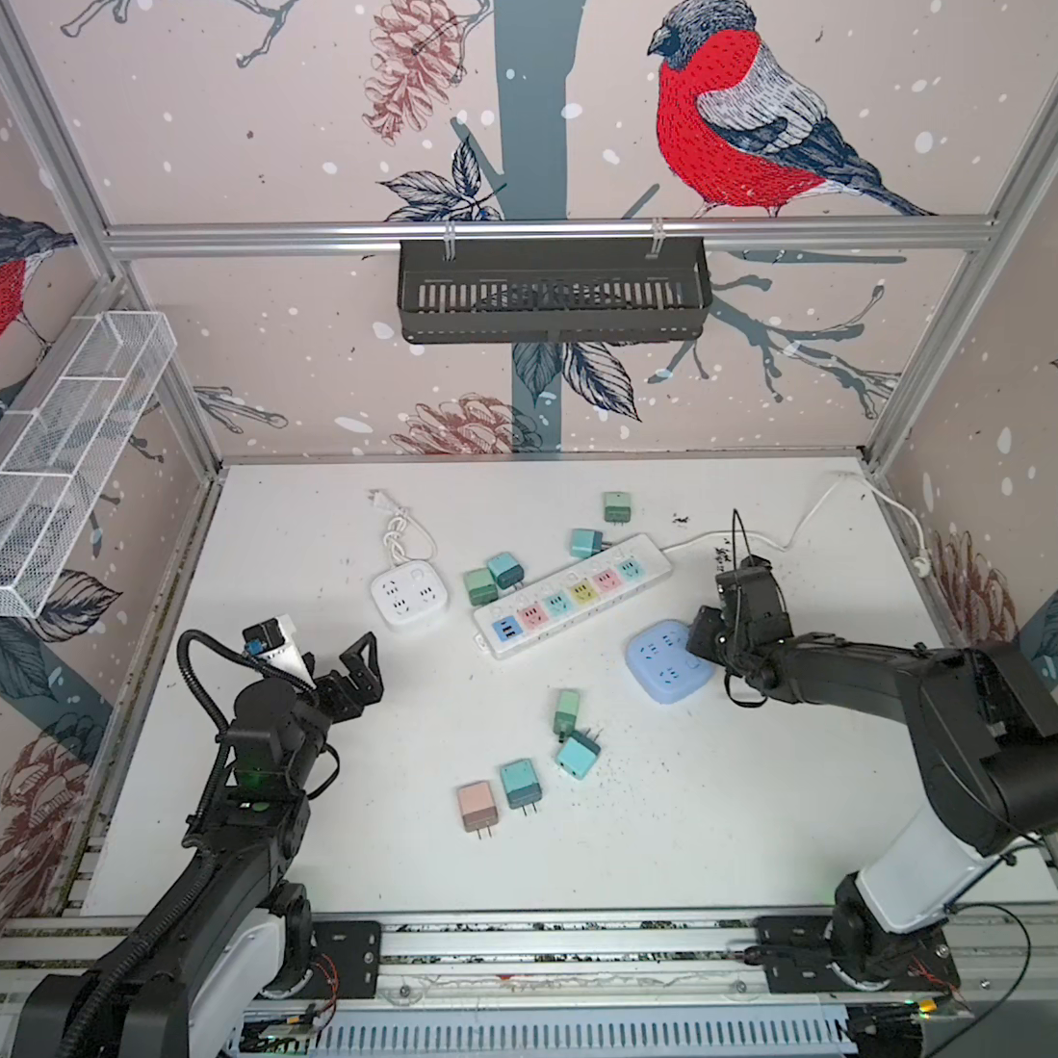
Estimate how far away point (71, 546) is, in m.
0.722
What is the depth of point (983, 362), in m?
0.988
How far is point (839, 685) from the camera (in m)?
0.625
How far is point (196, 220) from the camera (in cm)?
95.9
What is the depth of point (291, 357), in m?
1.109
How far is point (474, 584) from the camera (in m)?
1.053
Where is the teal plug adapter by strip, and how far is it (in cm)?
(583, 543), 109.0 cm
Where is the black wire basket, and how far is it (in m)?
(475, 295), 1.079 m
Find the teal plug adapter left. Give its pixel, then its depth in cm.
(507, 573), 105.5 cm
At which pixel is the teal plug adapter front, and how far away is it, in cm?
(524, 789), 84.2 cm
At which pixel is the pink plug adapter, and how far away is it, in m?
(478, 810), 0.833 m
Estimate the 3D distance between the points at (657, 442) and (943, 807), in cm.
83.3
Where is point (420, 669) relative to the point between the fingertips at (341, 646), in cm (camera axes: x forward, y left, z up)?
11.1, -8.4, -5.3
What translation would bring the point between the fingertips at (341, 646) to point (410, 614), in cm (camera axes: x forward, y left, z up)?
13.8, -6.7, 2.0
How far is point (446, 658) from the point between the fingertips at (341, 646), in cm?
17.4
